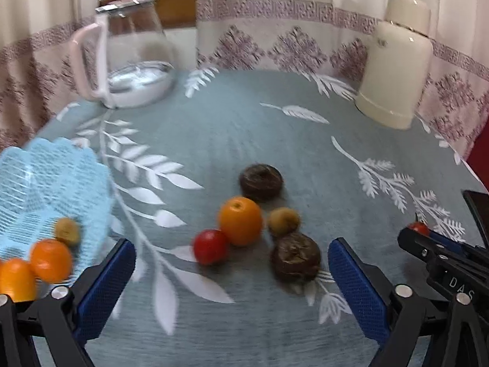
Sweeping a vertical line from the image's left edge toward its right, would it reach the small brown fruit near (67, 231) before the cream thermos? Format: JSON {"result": "yes"}
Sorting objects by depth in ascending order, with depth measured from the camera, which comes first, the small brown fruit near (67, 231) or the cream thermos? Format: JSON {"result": "the small brown fruit"}
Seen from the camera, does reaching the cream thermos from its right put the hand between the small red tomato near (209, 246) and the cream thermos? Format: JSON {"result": "no"}
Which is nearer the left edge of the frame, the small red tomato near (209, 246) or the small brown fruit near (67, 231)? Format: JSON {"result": "the small brown fruit"}
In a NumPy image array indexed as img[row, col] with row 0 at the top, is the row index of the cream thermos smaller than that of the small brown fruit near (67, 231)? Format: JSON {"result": "yes"}
